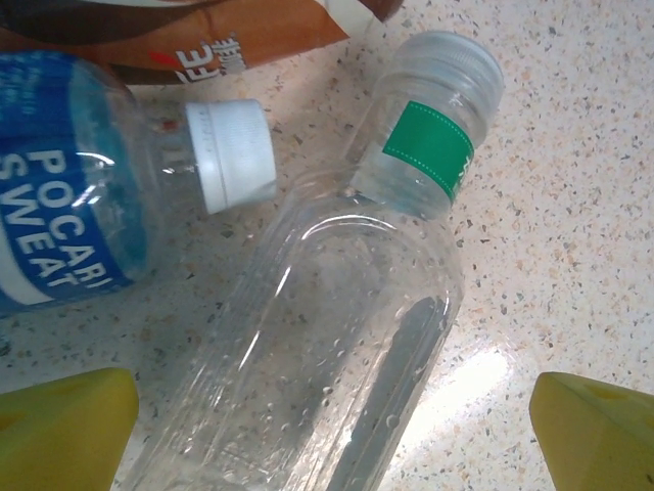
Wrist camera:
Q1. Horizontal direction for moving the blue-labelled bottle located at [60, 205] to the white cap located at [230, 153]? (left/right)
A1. right

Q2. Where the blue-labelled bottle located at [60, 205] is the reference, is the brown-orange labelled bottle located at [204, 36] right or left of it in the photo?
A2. right

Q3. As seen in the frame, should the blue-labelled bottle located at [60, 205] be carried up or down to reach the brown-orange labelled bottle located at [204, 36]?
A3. up

